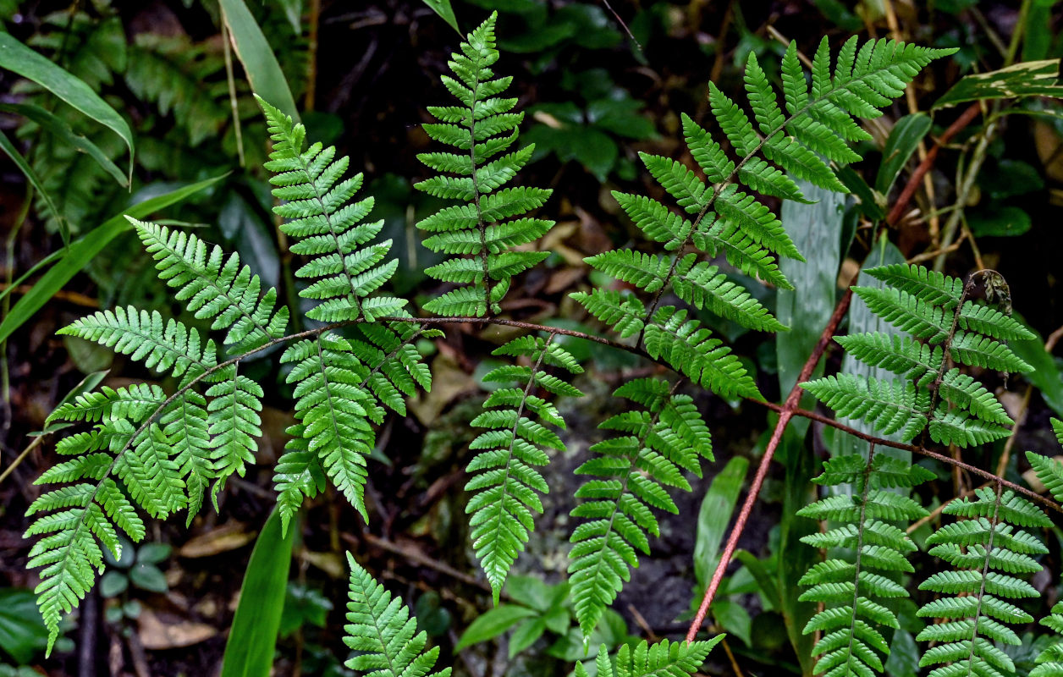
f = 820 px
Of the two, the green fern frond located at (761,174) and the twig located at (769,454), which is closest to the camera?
the green fern frond
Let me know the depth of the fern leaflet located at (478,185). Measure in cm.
Looks like 36.7 centimetres.
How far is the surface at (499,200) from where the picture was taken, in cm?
36.9 centimetres, roughly.
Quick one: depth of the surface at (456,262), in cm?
38.1 centimetres, roughly.
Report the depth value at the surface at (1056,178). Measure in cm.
Roughly 63.1 centimetres.
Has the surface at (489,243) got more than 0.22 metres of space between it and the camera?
yes
